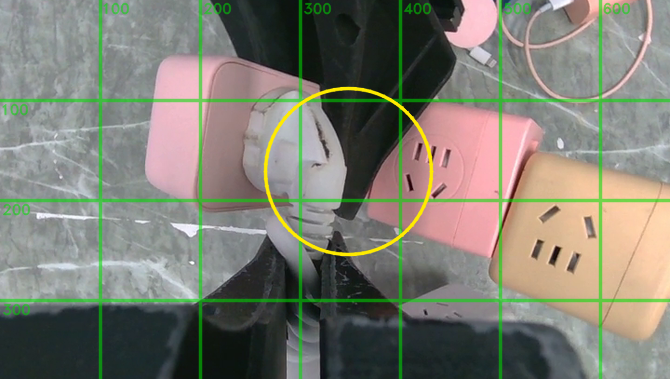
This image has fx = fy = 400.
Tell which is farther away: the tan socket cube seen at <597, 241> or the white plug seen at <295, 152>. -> tan socket cube
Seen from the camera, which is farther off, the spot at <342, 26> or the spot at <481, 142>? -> spot at <481, 142>
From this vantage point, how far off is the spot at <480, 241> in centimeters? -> 16.2
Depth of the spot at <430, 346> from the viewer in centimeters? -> 3.3
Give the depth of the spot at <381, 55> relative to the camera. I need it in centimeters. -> 14.6
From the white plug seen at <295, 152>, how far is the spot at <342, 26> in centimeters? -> 4.1
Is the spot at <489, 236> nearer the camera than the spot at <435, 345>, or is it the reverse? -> spot at <435, 345>
